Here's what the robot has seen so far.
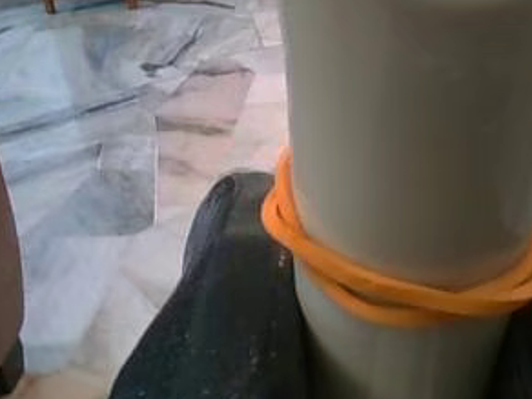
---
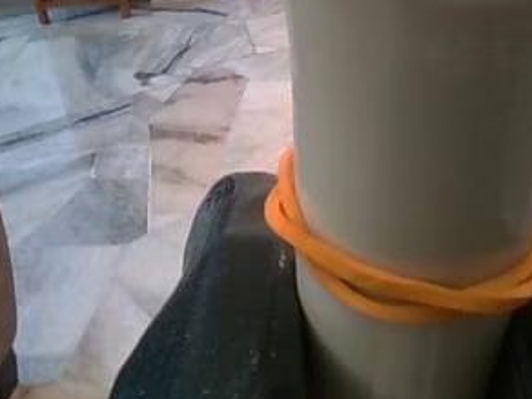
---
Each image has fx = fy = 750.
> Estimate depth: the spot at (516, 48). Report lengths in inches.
2.8
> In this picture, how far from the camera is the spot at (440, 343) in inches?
2.5
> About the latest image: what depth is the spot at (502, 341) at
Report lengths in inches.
2.8
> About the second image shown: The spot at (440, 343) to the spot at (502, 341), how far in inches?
0.4
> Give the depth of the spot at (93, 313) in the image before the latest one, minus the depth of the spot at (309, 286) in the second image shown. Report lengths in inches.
47.4
